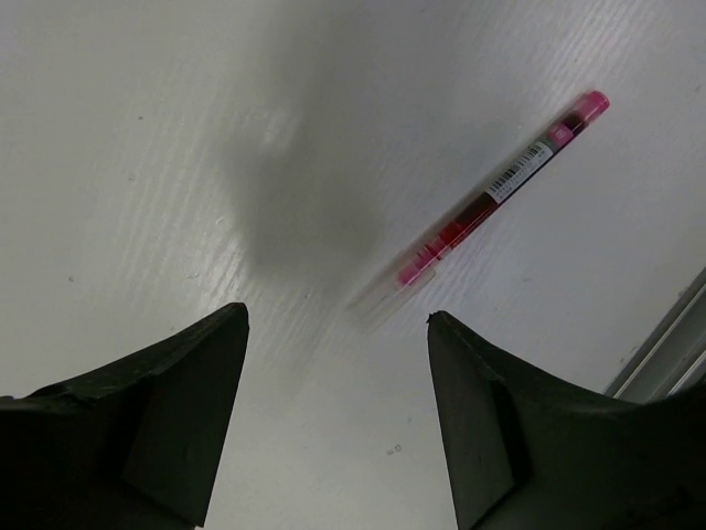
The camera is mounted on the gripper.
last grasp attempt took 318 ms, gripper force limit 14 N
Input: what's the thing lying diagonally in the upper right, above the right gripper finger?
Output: a pink and red pen
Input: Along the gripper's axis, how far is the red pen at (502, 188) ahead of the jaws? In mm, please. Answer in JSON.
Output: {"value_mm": 61}
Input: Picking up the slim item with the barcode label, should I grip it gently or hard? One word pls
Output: Gently
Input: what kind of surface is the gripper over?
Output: a smooth whitish surface
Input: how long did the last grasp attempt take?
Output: The last grasp attempt took 318 ms.
